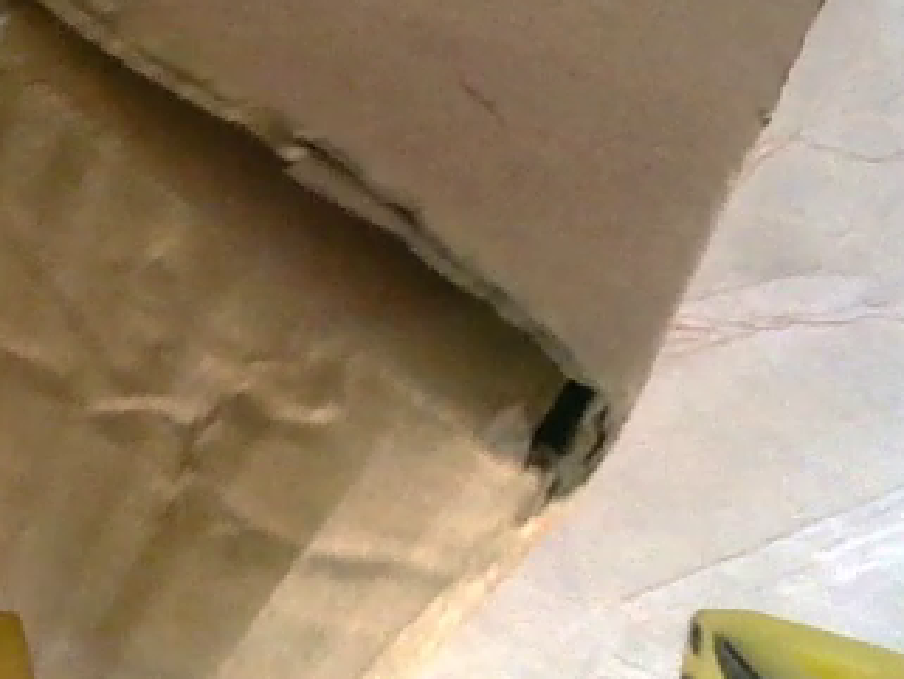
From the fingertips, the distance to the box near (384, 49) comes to 0.051 m.
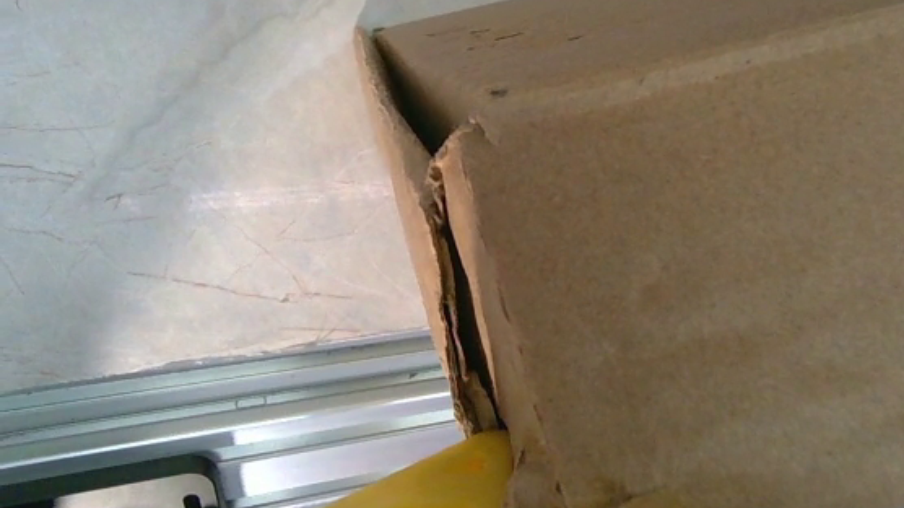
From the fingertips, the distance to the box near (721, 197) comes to 0.050 m.
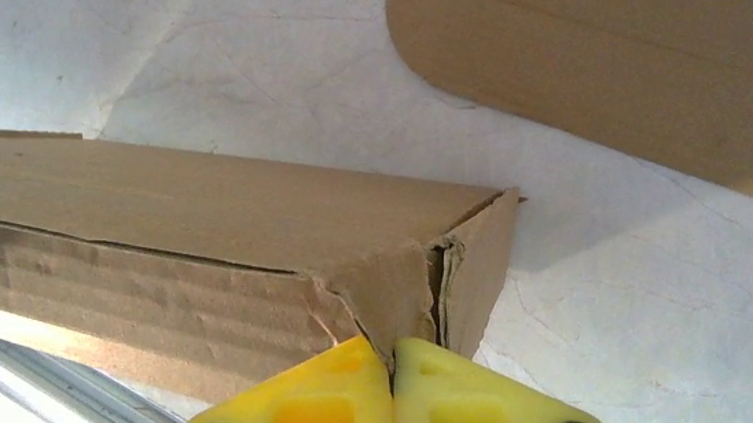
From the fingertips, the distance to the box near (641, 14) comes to 0.223 m.
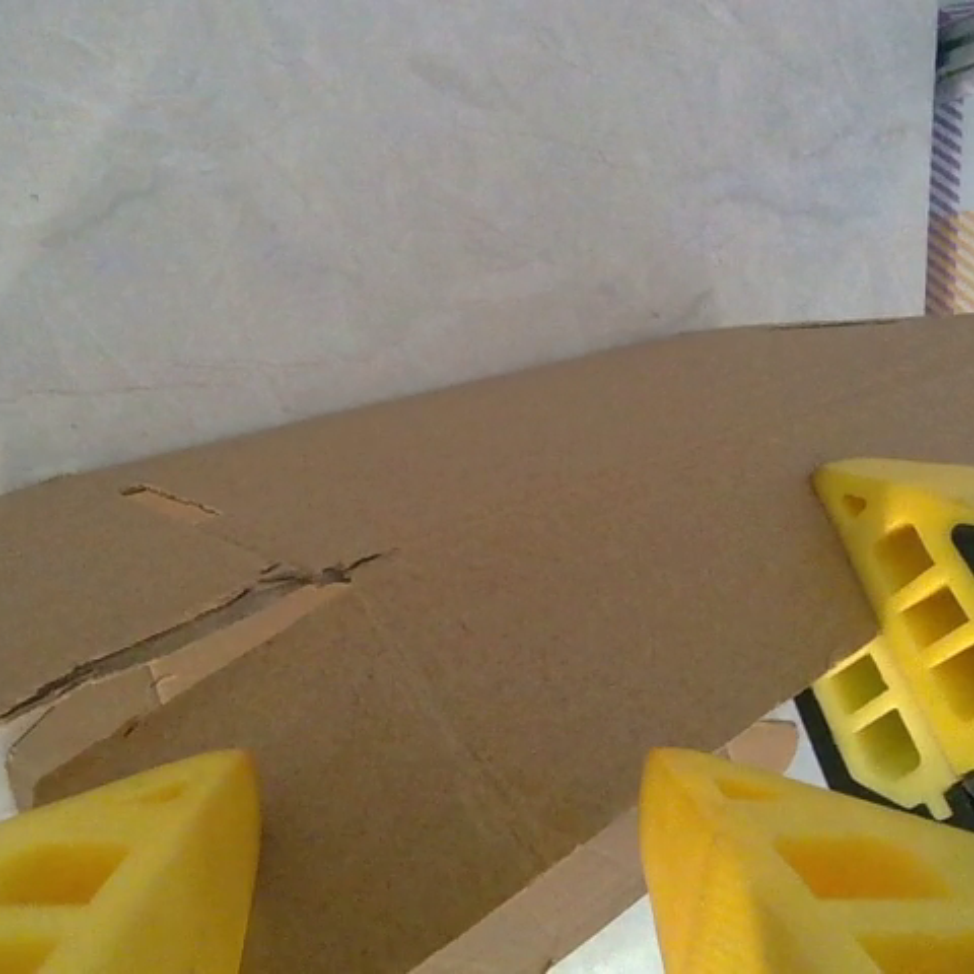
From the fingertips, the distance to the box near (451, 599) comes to 0.039 m.
